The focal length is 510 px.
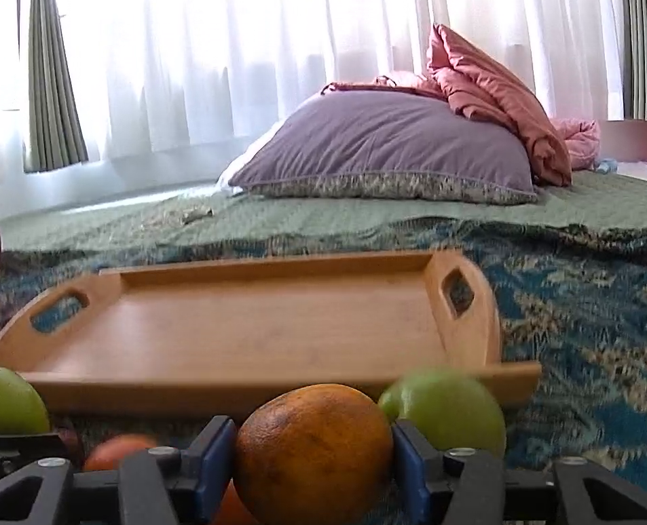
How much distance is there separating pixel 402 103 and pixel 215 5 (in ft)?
3.138

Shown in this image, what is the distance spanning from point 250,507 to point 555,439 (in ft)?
0.545

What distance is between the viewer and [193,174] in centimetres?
181.9

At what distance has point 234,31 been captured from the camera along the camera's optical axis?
165.1cm

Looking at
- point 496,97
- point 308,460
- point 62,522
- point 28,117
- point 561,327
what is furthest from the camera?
point 28,117

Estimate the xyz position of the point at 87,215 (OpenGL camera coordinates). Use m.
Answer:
(-0.678, 0.146, -1.348)

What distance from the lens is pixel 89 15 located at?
5.331ft

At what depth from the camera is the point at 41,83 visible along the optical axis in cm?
154.4

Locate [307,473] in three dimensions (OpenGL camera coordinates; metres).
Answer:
(-0.004, -0.048, -0.110)

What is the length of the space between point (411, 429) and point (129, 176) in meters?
1.914

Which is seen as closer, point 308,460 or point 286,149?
point 308,460

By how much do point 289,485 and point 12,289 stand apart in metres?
0.623

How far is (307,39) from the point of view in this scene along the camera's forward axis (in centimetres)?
164.0

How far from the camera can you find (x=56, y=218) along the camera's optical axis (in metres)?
1.371

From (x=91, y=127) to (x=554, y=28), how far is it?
68.05 inches

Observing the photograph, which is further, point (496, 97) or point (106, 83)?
point (106, 83)

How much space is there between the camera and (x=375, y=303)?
0.402 m

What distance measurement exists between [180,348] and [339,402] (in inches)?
9.96

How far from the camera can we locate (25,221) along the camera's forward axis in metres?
1.440

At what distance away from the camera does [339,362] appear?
311 millimetres

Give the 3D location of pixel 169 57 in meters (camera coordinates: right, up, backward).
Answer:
(-0.555, 0.760, -1.688)

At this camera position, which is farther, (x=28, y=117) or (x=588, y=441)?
(x=28, y=117)

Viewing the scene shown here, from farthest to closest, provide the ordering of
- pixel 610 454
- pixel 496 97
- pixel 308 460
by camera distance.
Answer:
pixel 496 97
pixel 610 454
pixel 308 460
